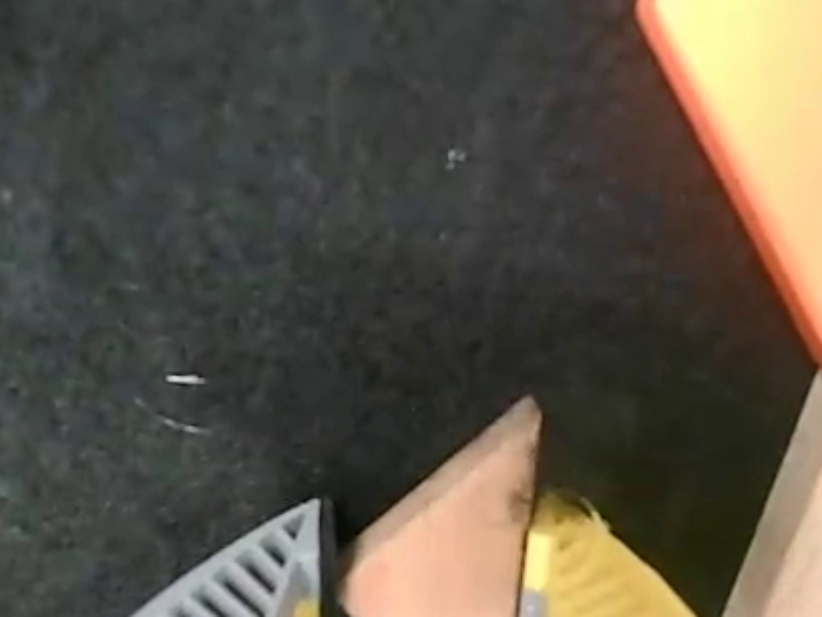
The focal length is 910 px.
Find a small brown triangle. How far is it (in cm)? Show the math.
Position in the image: (457, 585)
Edge pixels: (353, 553), (519, 573)
Size in the image = √((519 - 353)² + (573 - 553)²) = 167 px
Actual size ≈ 2.1 cm
Distance = focal length · actual size / size in the image = 910 · 2.1 / 167 = 11.4 cm
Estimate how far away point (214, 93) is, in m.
0.10
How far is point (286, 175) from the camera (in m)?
0.10
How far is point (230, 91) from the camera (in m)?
0.10
